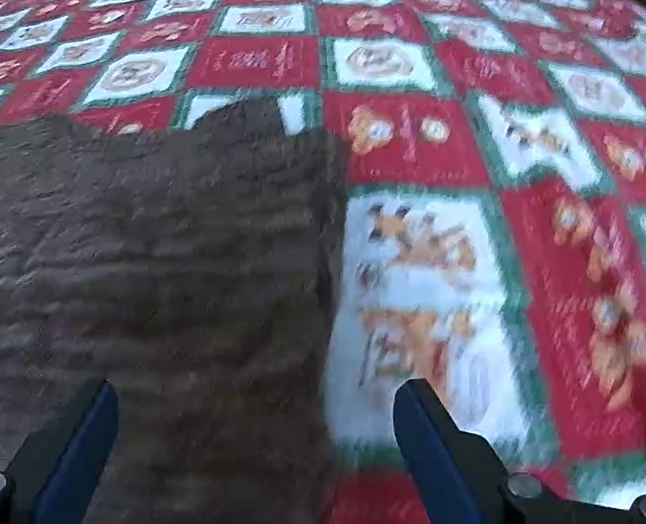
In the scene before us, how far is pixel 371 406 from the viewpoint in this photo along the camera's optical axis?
0.165 m

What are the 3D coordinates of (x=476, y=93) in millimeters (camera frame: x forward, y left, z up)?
(314, -110, 115)

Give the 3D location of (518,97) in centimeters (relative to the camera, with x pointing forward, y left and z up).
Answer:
(31.4, -14.3, 11.5)

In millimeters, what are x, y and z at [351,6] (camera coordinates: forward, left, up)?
(431, -34, 249)

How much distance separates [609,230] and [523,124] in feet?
0.323

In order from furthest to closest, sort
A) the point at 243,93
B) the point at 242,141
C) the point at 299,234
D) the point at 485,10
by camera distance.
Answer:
the point at 485,10
the point at 243,93
the point at 242,141
the point at 299,234

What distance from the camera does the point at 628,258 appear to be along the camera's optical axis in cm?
21.1

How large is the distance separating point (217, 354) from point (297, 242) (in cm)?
6.2

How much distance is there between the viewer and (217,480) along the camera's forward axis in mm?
136

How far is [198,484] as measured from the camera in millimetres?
134

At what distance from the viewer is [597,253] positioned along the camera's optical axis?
206 millimetres

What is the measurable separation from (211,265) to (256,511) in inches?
3.97

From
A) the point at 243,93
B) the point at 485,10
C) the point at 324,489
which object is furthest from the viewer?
the point at 485,10

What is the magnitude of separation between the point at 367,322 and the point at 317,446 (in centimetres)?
5.9

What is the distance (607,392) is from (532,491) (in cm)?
11.7

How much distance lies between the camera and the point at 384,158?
0.865ft

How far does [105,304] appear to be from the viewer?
18.0 centimetres

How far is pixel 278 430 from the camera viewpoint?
5.81 inches

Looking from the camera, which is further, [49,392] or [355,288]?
[355,288]

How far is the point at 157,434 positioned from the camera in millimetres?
146

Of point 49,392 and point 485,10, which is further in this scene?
point 485,10

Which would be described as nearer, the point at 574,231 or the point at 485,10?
the point at 574,231

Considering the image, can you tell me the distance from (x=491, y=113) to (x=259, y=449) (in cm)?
25.4
